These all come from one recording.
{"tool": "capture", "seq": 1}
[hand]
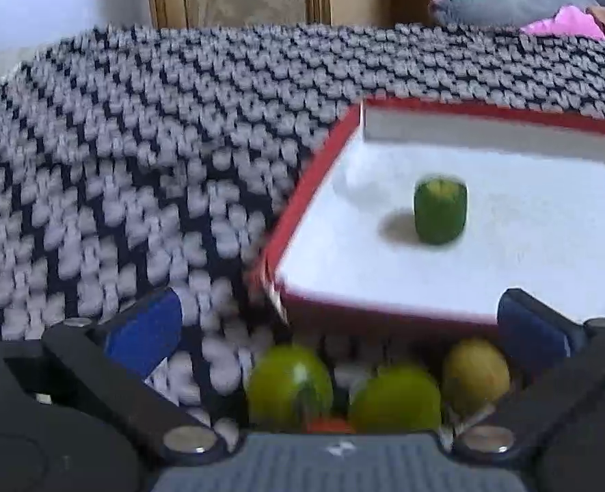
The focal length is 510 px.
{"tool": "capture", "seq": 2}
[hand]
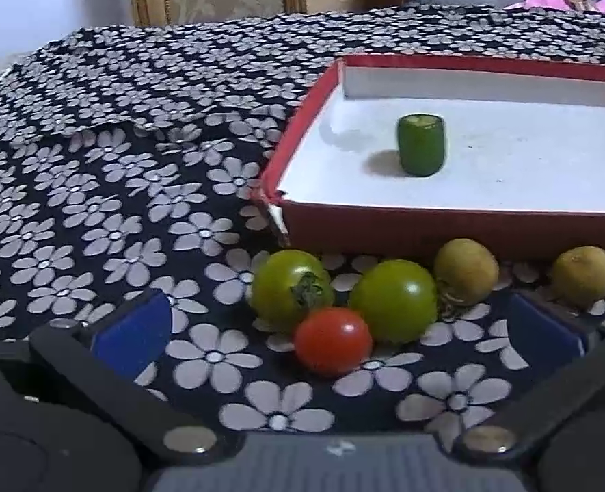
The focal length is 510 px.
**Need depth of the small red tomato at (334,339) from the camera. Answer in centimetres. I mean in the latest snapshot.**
17.6 centimeters

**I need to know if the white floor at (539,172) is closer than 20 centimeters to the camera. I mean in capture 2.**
no

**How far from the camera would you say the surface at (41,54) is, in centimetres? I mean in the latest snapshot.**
62.8 centimeters

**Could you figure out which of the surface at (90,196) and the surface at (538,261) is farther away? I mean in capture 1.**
the surface at (90,196)

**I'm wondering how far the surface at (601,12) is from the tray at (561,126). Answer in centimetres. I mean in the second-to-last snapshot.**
89.5 centimeters

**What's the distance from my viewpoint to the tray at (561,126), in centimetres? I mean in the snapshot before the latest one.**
31.4 centimeters

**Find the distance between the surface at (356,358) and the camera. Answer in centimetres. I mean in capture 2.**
17.8 centimeters

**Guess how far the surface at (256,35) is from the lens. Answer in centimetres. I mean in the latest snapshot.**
57.3 centimeters

